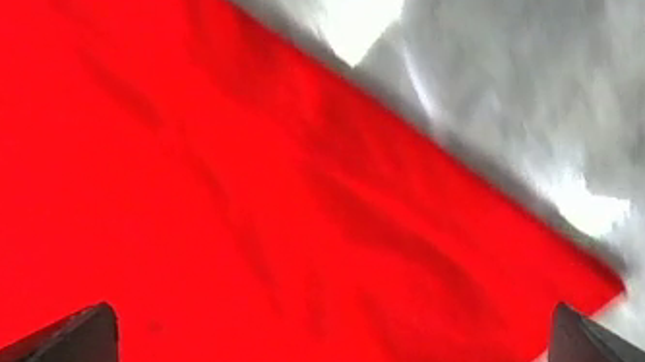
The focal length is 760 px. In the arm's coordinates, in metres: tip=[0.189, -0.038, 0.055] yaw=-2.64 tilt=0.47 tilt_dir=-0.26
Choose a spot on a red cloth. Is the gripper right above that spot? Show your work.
Red cloth: at (2, 122)
Where the gripper would land: (405, 208)
Gap right in the picture ≈ -0.122 m
Gap up in the picture ≈ 0.006 m
Picture right, in the arm's axes = (cos(yaw), sin(yaw)) = (cos(-2.64), sin(-2.64)) = (-0.877, -0.481)
Picture up, in the arm's axes = (-sin(yaw), cos(yaw)) = (0.481, -0.877)
Move = gap right × picture right + gap up × picture up = -0.122 × (-0.877, -0.481) + 0.006 × (0.481, -0.877) = (0.110, 0.053) m
Goal = tip + move = (0.189, -0.038) + (0.110, 0.053) = (0.299, 0.015) m
Length of the move = √(0.110² + 0.053²) = 0.122 m
Lined up (within 0.02 m)? 0.122 ≥ 0.02, so no
